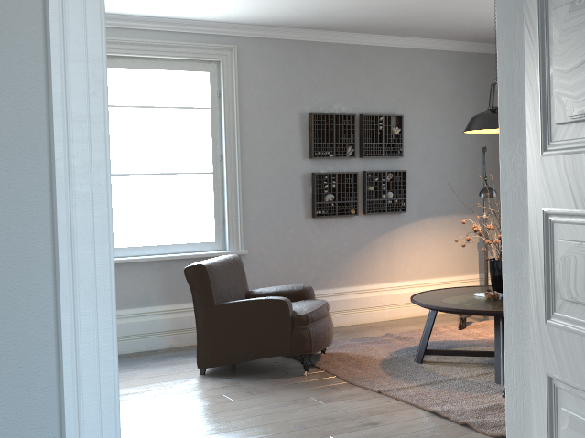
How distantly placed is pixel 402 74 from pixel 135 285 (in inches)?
129

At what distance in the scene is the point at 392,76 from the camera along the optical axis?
7835 millimetres

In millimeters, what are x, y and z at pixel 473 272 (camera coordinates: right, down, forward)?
(1875, 558, 8328)

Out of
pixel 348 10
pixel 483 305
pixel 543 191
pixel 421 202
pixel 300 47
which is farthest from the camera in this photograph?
pixel 421 202

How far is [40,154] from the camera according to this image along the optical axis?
1.86 metres

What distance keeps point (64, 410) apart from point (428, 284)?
6.46 m

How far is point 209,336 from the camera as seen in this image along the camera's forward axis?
5.72 m

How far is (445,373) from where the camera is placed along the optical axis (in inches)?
216

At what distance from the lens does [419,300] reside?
5686 mm

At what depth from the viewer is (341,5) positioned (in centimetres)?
637

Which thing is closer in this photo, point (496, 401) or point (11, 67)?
point (11, 67)

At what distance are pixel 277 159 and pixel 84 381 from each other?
216 inches

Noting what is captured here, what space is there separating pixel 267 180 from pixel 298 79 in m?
0.98

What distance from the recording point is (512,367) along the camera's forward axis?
108 inches

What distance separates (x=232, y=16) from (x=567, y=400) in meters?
5.03

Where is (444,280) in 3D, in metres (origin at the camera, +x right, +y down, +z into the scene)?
(1.53, 0.62, 8.14)

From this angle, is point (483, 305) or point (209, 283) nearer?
point (483, 305)

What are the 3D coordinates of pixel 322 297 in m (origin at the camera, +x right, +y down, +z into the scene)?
(0.28, 0.73, 7.51)

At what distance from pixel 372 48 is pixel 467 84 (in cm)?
119

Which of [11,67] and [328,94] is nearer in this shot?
[11,67]

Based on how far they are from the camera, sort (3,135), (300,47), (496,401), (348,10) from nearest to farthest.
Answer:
(3,135) < (496,401) < (348,10) < (300,47)

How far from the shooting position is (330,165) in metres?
7.54

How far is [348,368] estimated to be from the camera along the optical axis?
19.0 ft
